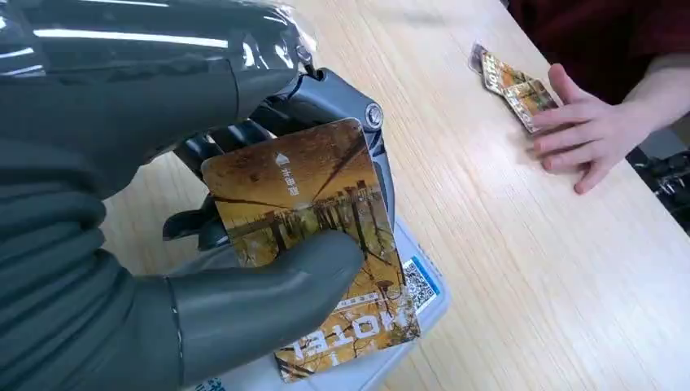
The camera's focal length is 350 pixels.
How far does the spot at (592, 136) lie from the point of view of this shot? Give it in centimeters. No need to be exact.
=> I'd estimate 33 cm.
is the spot at (597, 111) further away than 18 cm from cam
(yes/no)
=> Yes
Is it more than 63 cm from the camera to the spot at (583, 150)? (yes/no)
=> No
